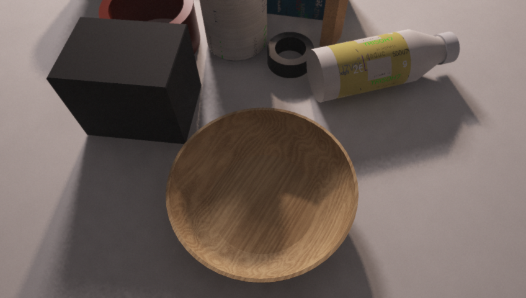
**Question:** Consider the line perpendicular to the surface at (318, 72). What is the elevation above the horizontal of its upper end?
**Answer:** about 0°

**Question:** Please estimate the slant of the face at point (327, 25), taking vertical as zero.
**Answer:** about 0°

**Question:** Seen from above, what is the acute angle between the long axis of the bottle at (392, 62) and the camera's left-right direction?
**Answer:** about 15°

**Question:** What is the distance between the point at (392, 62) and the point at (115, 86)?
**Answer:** about 24.0 cm

